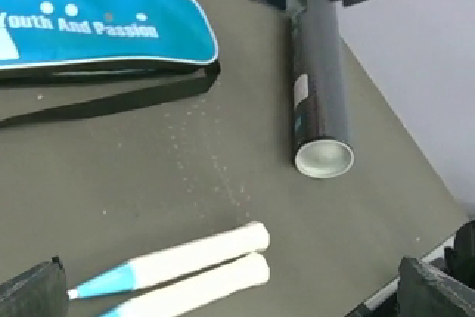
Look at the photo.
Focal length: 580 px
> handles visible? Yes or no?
yes
